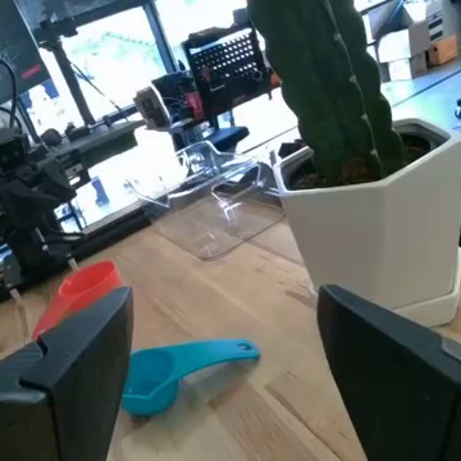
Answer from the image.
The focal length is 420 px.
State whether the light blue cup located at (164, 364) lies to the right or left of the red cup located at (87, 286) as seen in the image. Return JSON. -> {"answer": "right"}
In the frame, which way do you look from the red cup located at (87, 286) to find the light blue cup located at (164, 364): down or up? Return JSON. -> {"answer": "down"}
